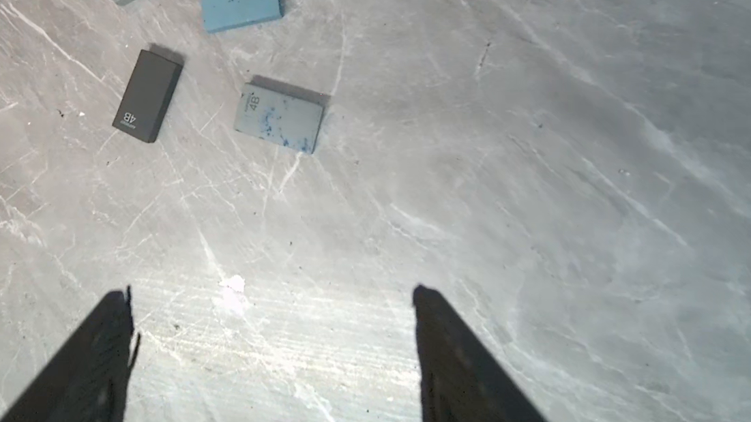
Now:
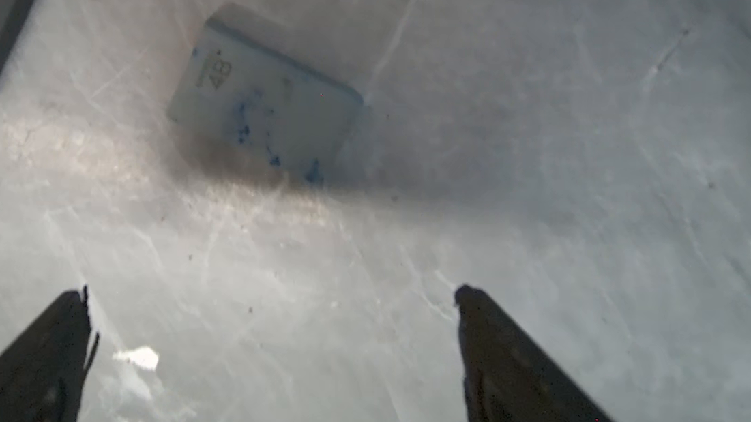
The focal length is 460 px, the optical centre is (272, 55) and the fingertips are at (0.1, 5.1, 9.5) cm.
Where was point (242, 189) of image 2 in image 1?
[276, 168]
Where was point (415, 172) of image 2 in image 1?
[365, 145]
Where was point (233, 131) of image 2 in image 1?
[264, 130]
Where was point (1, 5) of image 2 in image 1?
[161, 91]
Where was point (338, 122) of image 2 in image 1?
[315, 119]
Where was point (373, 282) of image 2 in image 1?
[357, 216]
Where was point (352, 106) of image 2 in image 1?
[320, 111]
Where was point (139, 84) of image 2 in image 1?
[220, 120]
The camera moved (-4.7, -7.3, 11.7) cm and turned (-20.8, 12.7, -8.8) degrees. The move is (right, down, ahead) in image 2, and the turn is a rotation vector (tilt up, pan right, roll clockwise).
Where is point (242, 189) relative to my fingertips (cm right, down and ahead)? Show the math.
Match in image 1: (276, 168)
Lens distortion: small
Without the rotation = (276, 168) rotated by (20.8, -12.7, 8.8) degrees = (168, -10)
Disparity in y = -10 - 189 = -199 px
Pixels from centre = -10 - 55 = -65 px
Depth = (focal length * move down - pixels from centre * move ahead) / disparity = (460 * (-7.3) - (-65) * 11.7) / (-199) = (-3358 - (-760.5)) / (-199) = -2597.5 / (-199) = 13.1 cm
Right of the camera ~ -0.8 cm
Down from the camera ~ 3.6 cm
Offset = (right, down, depth) - fingertips = (-0.8, 3.6, 13.1) - (0.1, 5.1, 9.5) = (-0.9, -1.5, 3.6) cm
Between the fingers? no
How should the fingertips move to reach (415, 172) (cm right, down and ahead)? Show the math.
Match in image 1: (365, 145)
Lens distortion: small
Without the rotation = (365, 145) rotated by (20.8, -12.7, 8.8) degrees = (259, -19)
Disparity in y = -19 - 172 = -191 px
Pixels from centre = -19 - 55 = -74 px
Depth = (focal length * move down - pixels from centre * move ahead) / disparity = (460 * (-7.3) - (-74) * 11.7) / (-191) = (-3358 - (-865.8)) / (-191) = -2492.2 / (-191) = 13.0 cm
Right of the camera ~ 4.1 cm
Down from the camera ~ 3.1 cm
Offset = (right, down, depth) - fingertips = (4.1, 3.1, 13.0) - (0.1, 5.1, 9.5) = (4.0, -2.0, 3.5) cm
Between the fingers? no
